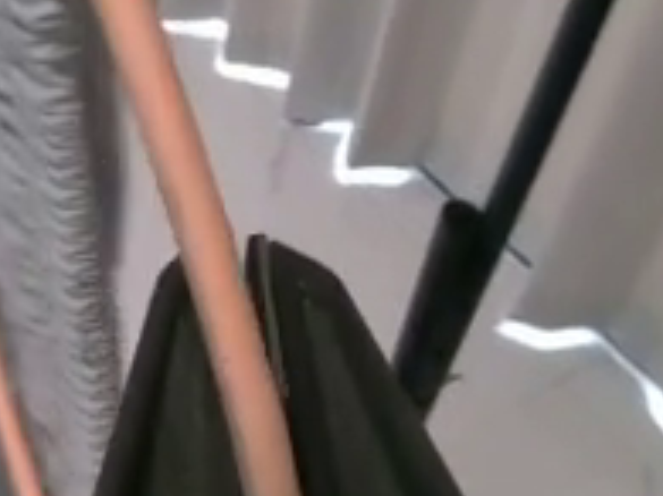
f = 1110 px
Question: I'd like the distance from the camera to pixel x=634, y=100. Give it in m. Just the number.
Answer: 1.37

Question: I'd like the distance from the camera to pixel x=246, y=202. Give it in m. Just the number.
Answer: 1.67

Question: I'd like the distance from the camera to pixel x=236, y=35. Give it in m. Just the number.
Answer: 1.88

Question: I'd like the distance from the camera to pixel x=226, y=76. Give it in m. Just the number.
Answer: 1.87

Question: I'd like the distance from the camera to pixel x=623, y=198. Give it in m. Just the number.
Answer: 1.44

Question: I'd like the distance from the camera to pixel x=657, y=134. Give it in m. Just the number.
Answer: 1.37

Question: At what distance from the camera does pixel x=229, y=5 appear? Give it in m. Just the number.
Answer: 1.87

